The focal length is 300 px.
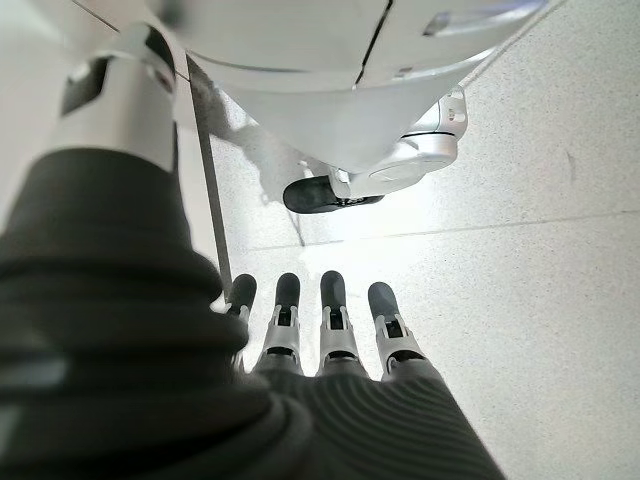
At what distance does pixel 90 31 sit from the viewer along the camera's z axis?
0.272 m

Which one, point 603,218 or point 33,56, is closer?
point 33,56

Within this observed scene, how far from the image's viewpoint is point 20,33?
20.8cm

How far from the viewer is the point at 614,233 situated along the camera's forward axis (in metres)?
0.488

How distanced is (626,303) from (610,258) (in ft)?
0.286

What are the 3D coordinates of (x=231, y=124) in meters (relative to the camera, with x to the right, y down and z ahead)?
(-0.114, -0.213, 0.532)

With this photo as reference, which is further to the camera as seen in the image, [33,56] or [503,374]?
[503,374]

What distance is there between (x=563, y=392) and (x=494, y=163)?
43.7 centimetres

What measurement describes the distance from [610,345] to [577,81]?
45.4 cm

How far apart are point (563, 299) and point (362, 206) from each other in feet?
1.256

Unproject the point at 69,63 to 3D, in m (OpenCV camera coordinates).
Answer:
(-0.192, -0.153, 0.249)

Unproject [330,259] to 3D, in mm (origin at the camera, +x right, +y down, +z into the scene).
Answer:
(66, 30, 558)

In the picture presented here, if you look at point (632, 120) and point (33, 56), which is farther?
point (632, 120)

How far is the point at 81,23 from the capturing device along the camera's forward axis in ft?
0.861

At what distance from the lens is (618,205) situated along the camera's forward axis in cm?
48.2

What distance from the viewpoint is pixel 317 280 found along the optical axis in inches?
22.30

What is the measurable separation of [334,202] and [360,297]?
0.189 meters

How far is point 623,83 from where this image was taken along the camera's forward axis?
1.484 ft

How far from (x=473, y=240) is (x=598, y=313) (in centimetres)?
25.0

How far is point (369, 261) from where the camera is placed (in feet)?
1.803

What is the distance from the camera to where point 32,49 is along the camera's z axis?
0.711 ft
